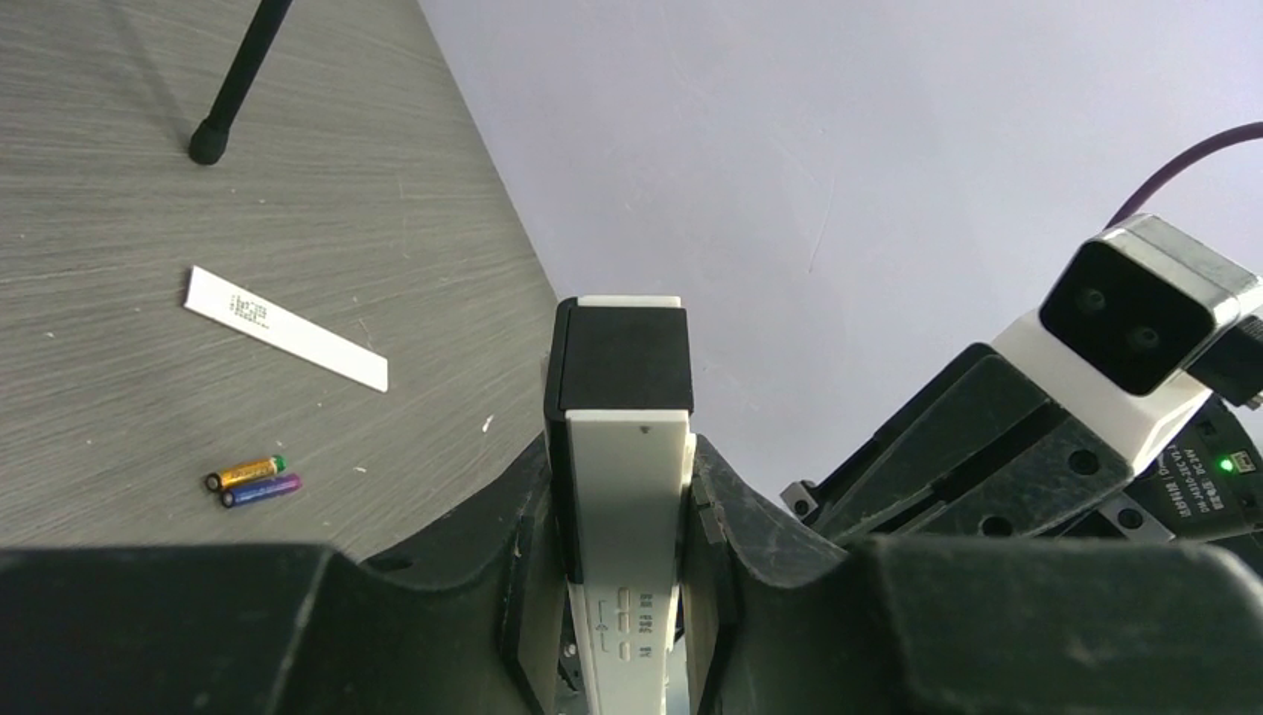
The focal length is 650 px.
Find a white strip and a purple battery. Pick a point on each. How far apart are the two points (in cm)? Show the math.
White strip: pixel (221, 301), depth: about 38.0 cm
Purple battery: pixel (261, 490), depth: about 35.0 cm
Gap across the image: about 11.4 cm
Depth gap = 38.0 - 35.0 = 3.0 cm
Distance = sqrt(gap across the image^2 + depth gap^2) = sqrt(11.4^2 + 3.0^2) = 11.8 cm
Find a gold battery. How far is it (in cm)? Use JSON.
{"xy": [221, 480], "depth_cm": 33.1}
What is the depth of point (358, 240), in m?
0.52
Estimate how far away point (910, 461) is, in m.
0.20
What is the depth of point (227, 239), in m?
0.40
